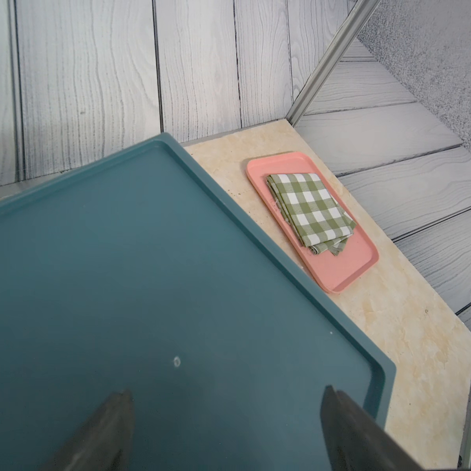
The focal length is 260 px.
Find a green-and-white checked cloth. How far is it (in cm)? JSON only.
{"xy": [317, 216], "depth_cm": 54.5}
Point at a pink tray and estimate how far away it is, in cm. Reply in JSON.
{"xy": [335, 272], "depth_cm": 51.1}
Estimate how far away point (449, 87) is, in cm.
53.8
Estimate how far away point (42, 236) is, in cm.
12.4
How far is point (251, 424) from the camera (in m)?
0.120
